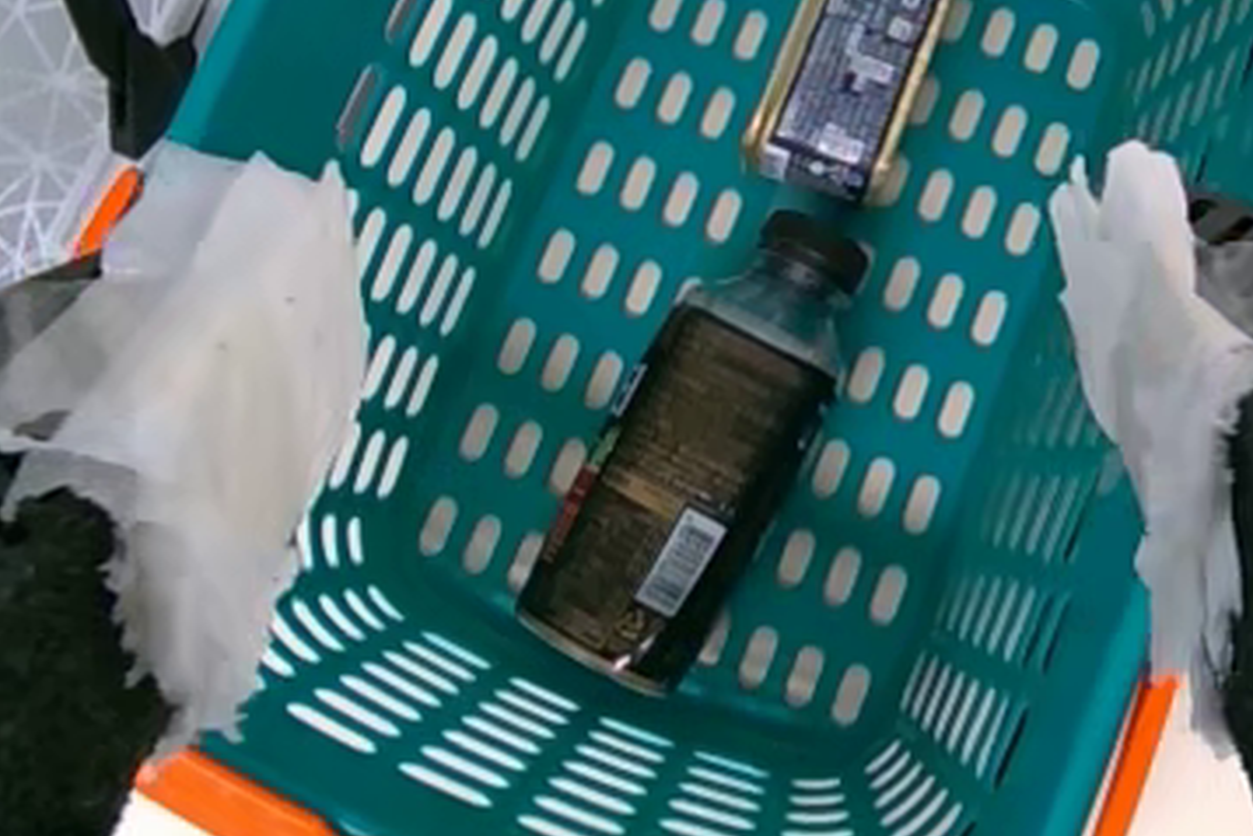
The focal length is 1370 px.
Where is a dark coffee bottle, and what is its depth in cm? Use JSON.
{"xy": [691, 491], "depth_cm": 44.1}
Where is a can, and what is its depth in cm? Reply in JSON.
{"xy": [852, 57], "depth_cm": 49.2}
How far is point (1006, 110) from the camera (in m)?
0.544
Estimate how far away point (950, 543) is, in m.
0.508
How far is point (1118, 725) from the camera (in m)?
0.315
